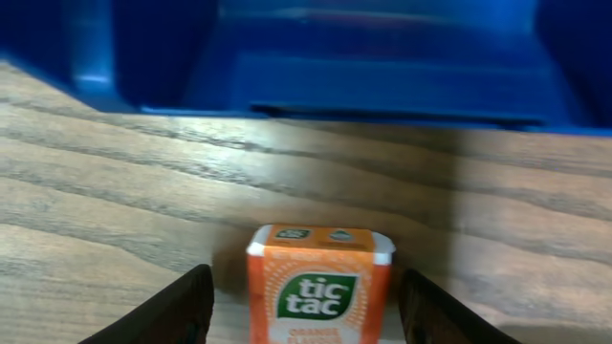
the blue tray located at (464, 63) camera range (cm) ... 7
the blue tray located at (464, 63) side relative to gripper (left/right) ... right
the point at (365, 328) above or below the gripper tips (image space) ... below
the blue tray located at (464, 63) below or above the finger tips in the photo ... above
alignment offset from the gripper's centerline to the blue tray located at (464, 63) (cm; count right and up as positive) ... [4, 7]
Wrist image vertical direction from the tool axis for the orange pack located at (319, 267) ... up
